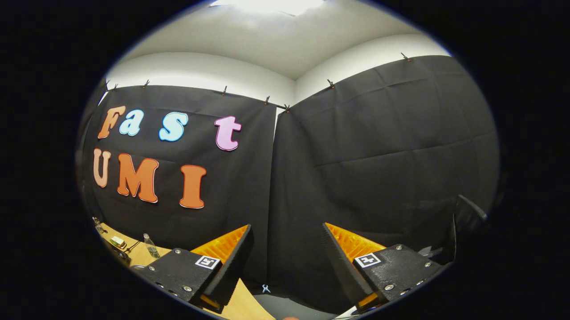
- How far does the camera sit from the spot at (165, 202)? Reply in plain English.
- The camera is separated from the spot at (165, 202) by 66.4 cm.
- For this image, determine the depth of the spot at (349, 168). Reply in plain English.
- The range from the camera to the spot at (349, 168) is 60.1 cm.
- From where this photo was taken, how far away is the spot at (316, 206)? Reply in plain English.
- The depth of the spot at (316, 206) is 75.1 cm.
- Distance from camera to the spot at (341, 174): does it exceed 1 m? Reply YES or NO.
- NO
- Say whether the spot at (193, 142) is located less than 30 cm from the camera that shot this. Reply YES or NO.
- NO
